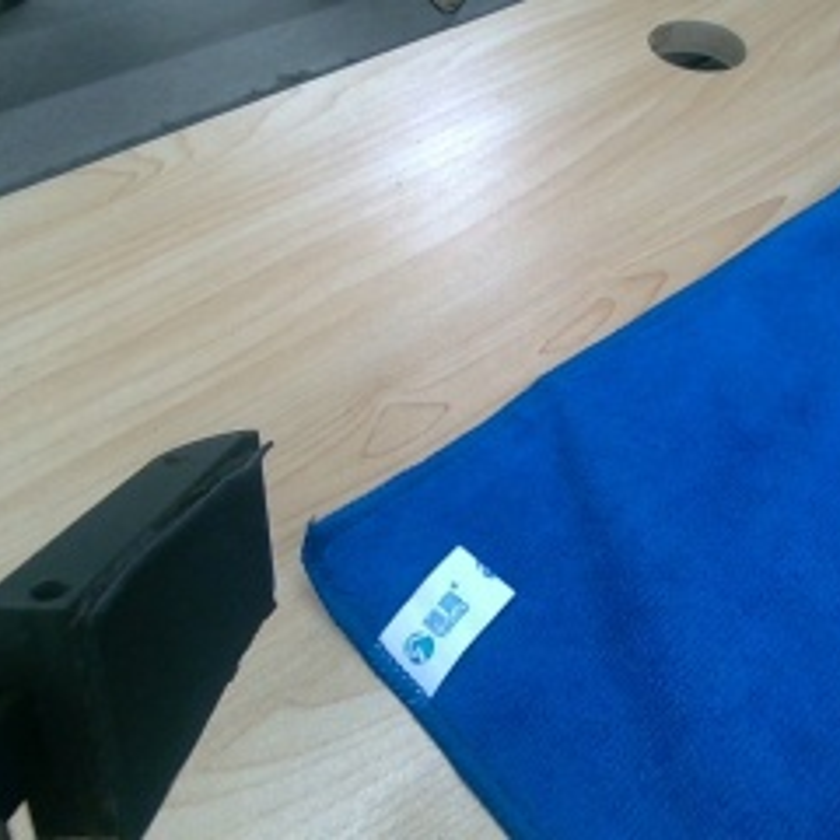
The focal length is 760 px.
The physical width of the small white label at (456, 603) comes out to 1.9 centimetres.
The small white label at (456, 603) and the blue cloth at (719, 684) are 7.0 centimetres apart.
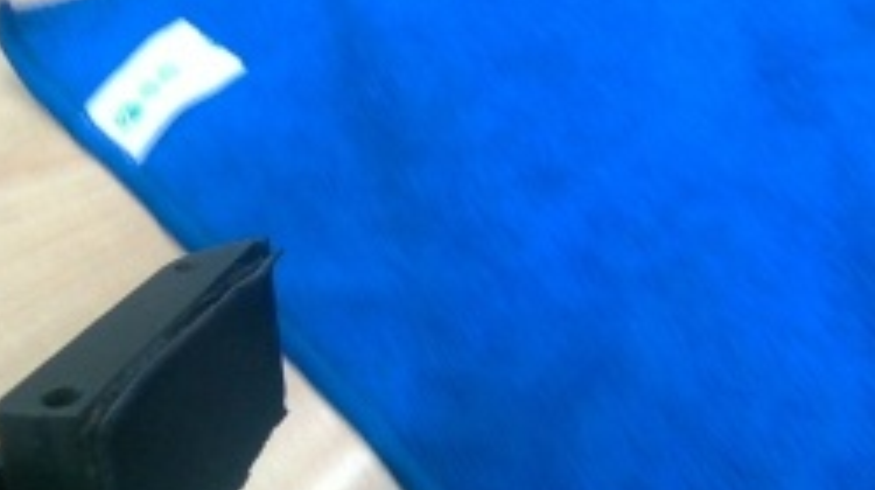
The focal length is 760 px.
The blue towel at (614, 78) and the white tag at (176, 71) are 10.7 centimetres apart.
